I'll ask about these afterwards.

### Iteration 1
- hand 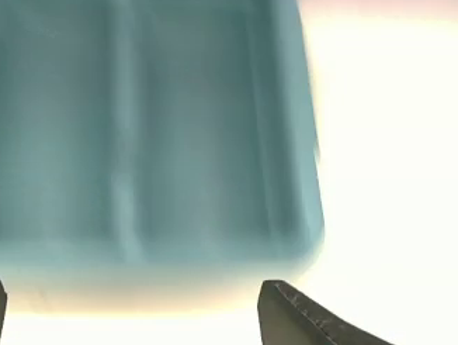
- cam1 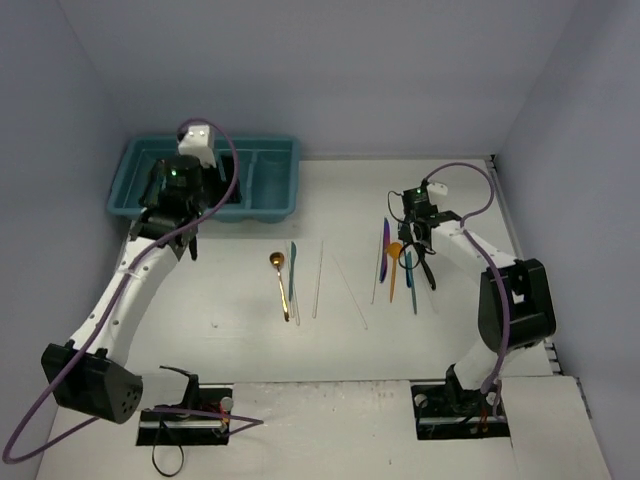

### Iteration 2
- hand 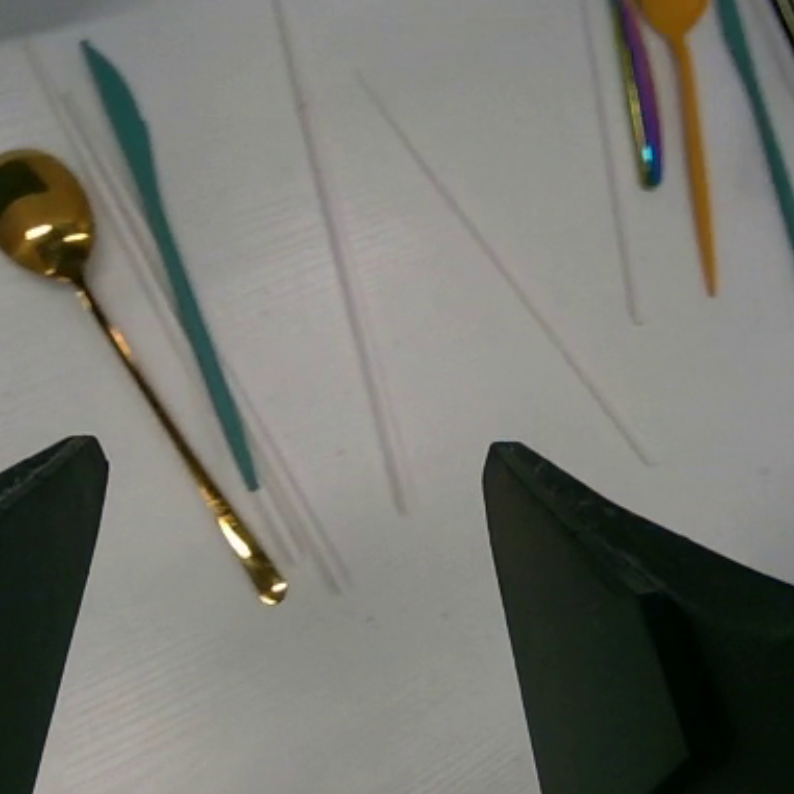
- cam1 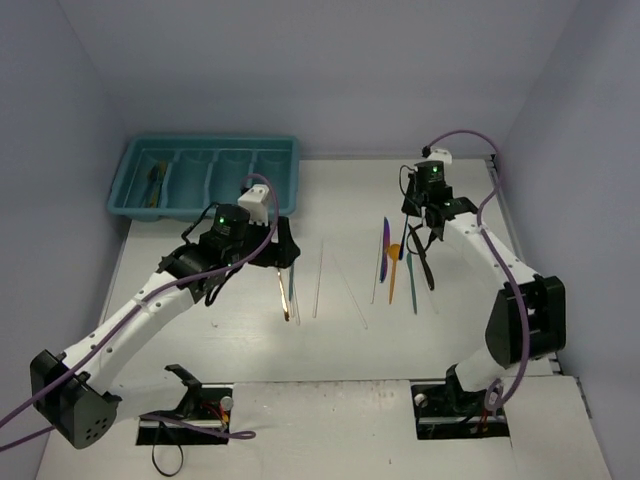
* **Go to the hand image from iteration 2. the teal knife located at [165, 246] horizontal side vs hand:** left
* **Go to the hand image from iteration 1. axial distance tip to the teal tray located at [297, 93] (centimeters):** 25.8
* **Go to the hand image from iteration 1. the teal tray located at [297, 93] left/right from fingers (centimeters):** 11.4 to the right
